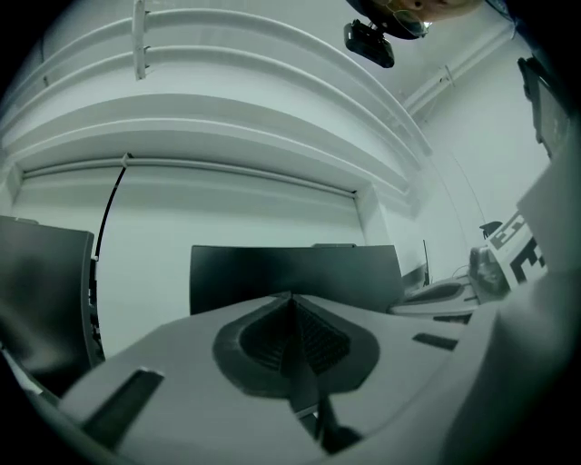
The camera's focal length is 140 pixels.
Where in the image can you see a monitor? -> (290,273)
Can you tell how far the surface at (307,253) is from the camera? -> about 9.2 in
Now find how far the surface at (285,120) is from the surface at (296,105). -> about 8.0 in
